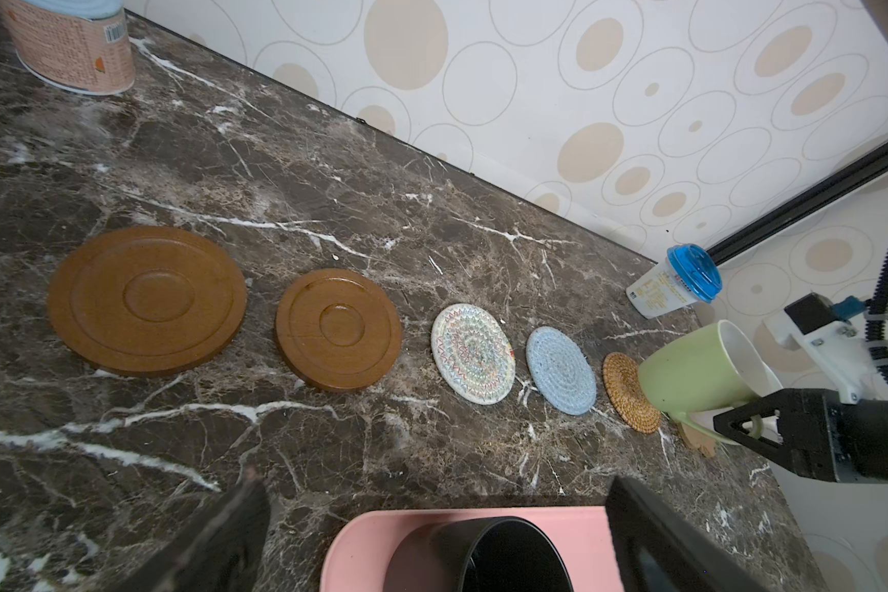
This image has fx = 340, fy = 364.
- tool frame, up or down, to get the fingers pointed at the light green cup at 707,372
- down
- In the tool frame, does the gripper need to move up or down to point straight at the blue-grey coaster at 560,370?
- down
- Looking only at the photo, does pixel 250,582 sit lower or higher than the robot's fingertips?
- lower
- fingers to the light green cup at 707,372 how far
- approx. 15.2in
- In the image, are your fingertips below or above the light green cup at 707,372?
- below
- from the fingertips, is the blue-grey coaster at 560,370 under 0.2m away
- no
